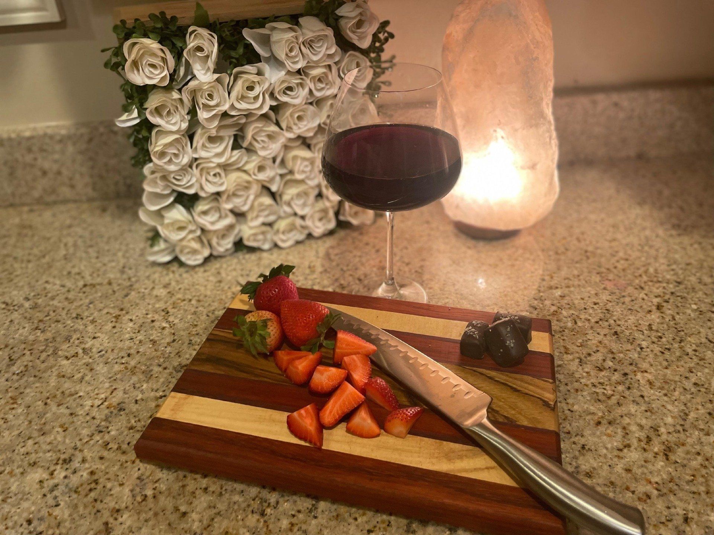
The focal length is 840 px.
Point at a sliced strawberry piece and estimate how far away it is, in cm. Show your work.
Location: (340, 404)
Edge pixels: (322, 424), (354, 389)
Apparent size = sqrt((354 - 322)**2 + (424 - 389)**2) = 47 px
True size ~ 3.0 cm
Distance from the camera = focal length * true size / apparent size = 840 * 3.0 / 47 = 53.6 cm
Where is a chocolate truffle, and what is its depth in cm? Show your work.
Location: (505, 343)
Edge pixels: (496, 321), (515, 365)
Apparent size = sqrt((515 - 496)**2 + (365 - 321)**2) = 48 px
True size ~ 3.2 cm
Distance from the camera = focal length * true size / apparent size = 840 * 3.2 / 48 = 56.0 cm
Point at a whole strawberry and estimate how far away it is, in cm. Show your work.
Location: (305, 323)
Edge pixels: (282, 302), (333, 346)
Apparent size = sqrt((333 - 282)**2 + (346 - 302)**2) = 67 px
True size ~ 4.7 cm
Distance from the camera = focal length * true size / apparent size = 840 * 4.7 / 67 = 58.9 cm
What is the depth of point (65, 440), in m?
0.559
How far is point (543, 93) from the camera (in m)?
0.661
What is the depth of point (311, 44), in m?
0.642
